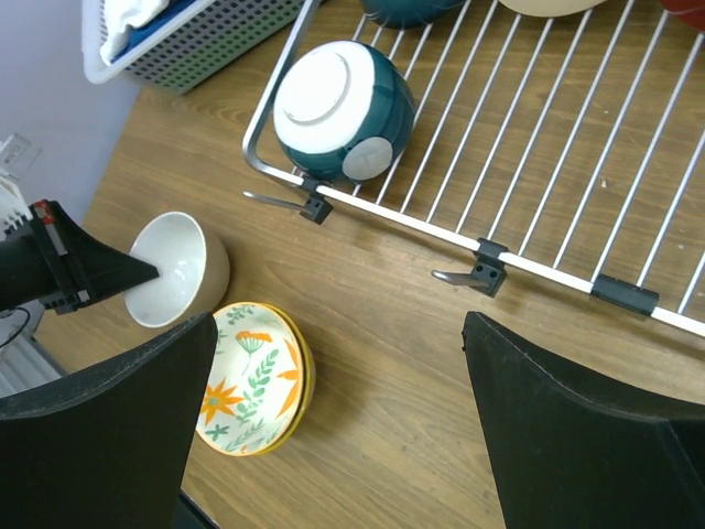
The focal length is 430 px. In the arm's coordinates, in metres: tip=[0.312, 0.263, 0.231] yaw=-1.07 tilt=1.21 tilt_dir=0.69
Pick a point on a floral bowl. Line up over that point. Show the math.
Floral bowl: pixel (253, 396)
Spot straight below the gripper: (477, 362)
Offset right in the picture: about -0.196 m
Offset up in the picture: about -0.021 m
Picture right, in the arm's axes = (cos(yaw), sin(yaw)) = (cos(-1.07), sin(-1.07)) = (0.480, -0.877)
Picture up, in the arm's axes = (-sin(yaw), cos(yaw)) = (0.877, 0.480)
Move = offset right * picture right + offset up * picture up = -0.196 * (0.480, -0.877) + (-0.021) * (0.877, 0.480) = (-0.112, 0.162) m
Target = tip + move = (0.312, 0.263) + (-0.112, 0.162) = (0.200, 0.425) m
Length of the move = sqrt((-0.112)^2 + 0.162^2) = 0.197 m
Lined up already (within 0.02 m)? 0.197 >= 0.02, so no
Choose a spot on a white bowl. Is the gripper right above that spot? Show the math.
White bowl: pixel (190, 258)
Spot straight below the gripper: (477, 362)
Offset right in the picture: about -0.296 m
Offset up in the picture: about 0.126 m
Picture right, in the arm's axes = (cos(yaw), sin(yaw)) = (cos(-1.07), sin(-1.07)) = (0.480, -0.877)
Picture up, in the arm's axes = (-sin(yaw), cos(yaw)) = (0.877, 0.480)
Move = offset right * picture right + offset up * picture up = -0.296 * (0.480, -0.877) + 0.126 * (0.877, 0.480) = (-0.032, 0.320) m
Target = tip + move = (0.312, 0.263) + (-0.032, 0.320) = (0.280, 0.583) m
Length of the move = sqrt((-0.032)^2 + 0.320^2) = 0.322 m
Lined up (within 0.02 m)? 0.322 >= 0.02, so no
